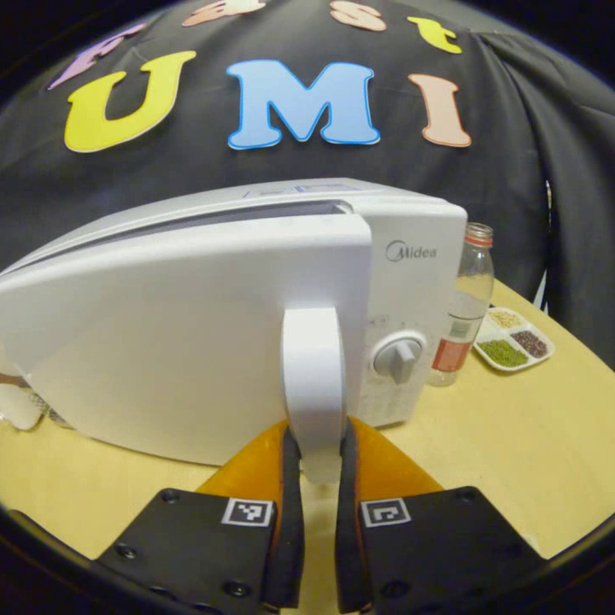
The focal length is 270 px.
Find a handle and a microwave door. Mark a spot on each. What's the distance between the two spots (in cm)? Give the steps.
Handle: pixel (313, 376), depth ≈ 8.9 cm
Microwave door: pixel (173, 342), depth ≈ 11.0 cm
Gap in the image plane ≈ 6.5 cm
Depth gap = 11.0 - 8.9 = 2.1 cm
Distance = √(gap in the image plane² + depth gap²) = √(6.5² + 2.1²) = 6.8 cm
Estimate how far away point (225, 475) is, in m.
0.08
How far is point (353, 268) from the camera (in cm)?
9.7
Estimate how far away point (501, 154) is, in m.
0.57
